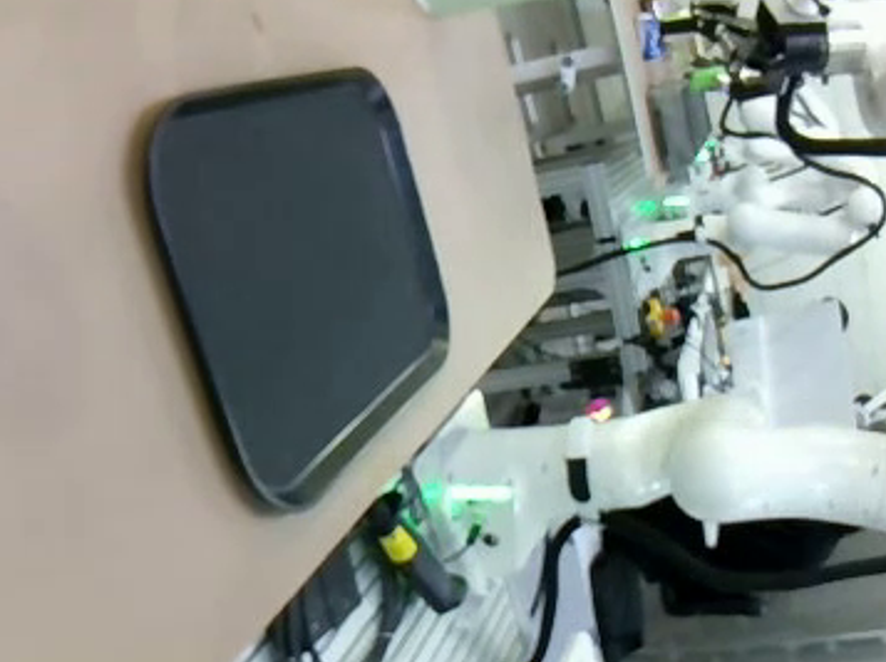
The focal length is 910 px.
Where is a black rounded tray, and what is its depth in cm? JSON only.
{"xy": [306, 278], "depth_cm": 61.3}
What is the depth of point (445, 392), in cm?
80.7
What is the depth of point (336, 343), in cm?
64.0
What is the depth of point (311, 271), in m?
0.619
